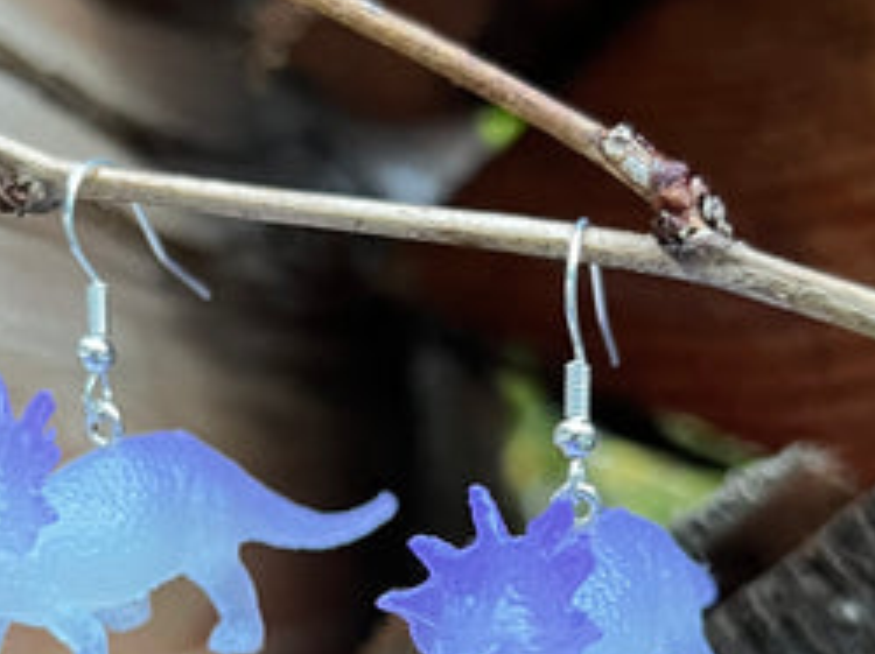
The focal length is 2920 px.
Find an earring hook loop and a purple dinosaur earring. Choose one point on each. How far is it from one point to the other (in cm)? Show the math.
Earring hook loop: at (579, 379), depth ≈ 25.2 cm
Purple dinosaur earring: at (554, 627), depth ≈ 24.6 cm
Gap in the image plane ≈ 2.1 cm
Depth gap = 25.2 − 24.6 = 0.6 cm
Straight-line distance = √(gap in the image plane² + depth gap²) = √(2.1² + 0.6²) = 2.2 cm
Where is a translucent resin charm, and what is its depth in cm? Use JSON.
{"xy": [78, 536], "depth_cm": 25.8}
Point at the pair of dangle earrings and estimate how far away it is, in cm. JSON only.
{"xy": [197, 526], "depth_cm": 27.0}
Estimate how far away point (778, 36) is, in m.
0.341
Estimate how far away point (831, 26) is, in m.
0.337
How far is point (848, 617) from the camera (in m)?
0.272
